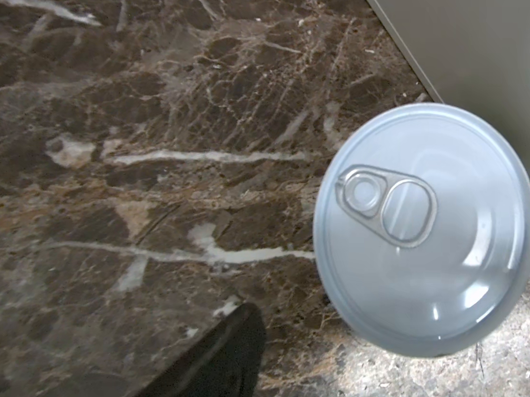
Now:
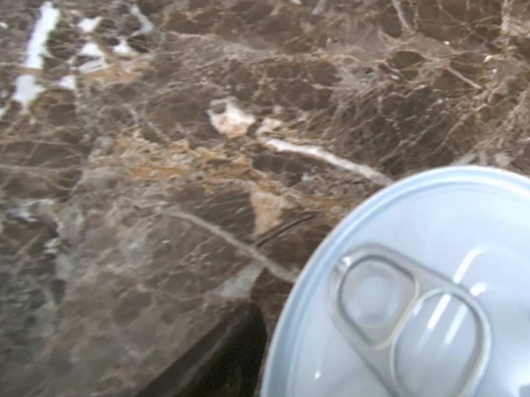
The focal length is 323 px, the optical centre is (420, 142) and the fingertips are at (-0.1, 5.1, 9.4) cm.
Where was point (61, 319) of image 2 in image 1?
out of view
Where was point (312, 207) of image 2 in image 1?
[174, 199]
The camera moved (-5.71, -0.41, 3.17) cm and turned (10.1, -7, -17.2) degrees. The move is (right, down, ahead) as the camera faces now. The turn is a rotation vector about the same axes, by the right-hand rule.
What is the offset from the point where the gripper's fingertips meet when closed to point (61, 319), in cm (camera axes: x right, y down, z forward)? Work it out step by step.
In image 1: out of view, so can't triangulate
Estimated depth: about 9.9 cm
Right of the camera: about -11.1 cm
Down from the camera: about 5.1 cm
Offset = (right, down, depth) - fingertips = (-11.1, 5.1, 9.9) - (-0.1, 5.1, 9.4) = (-11.0, 0.0, 0.5) cm
Between the fingers? no
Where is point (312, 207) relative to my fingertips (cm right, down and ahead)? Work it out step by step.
In image 1: (174, 199)
Lens distortion: small
Without the rotation = (174, 199) rotated by (-10.1, 7, 17.2) degrees = (212, 185)
Disparity in x = 212 - 312 = -100 px
Pixels from centre = 212 - 420 = -208 px
Depth = (focal length * move right - pixels from centre * move ahead) / disparity = (323 * (-5.71) - (-208) * 3.17) / (-100) = (-1844.33 - (-659.36)) / (-100) = -1184.97 / (-100) = 11.8 cm
Right of the camera: about -4.0 cm
Down from the camera: about 2.2 cm
Offset = (right, down, depth) - fingertips = (-4.0, 2.2, 11.8) - (-0.1, 5.1, 9.4) = (-3.9, -2.9, 2.4) cm
Between the fingers? no
